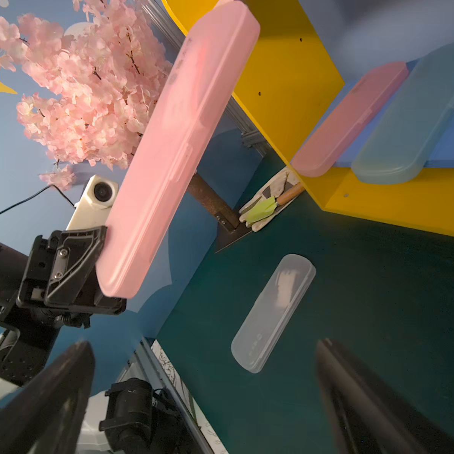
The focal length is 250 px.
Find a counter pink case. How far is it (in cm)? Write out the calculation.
Position in the image: (330, 140)
Opposite edges: (301, 174), (398, 61)
Size in the image = sqrt((398 - 301)**2 + (174 - 61)**2) = 149 px
Real size ~ 22.7 cm
Distance from the camera = focal length * real size / size in the image = 250 * 22.7 / 149 = 38.1 cm
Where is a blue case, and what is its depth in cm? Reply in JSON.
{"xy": [395, 152], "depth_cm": 30.2}
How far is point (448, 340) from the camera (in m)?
0.291
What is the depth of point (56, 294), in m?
0.228
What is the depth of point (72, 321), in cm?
27.7
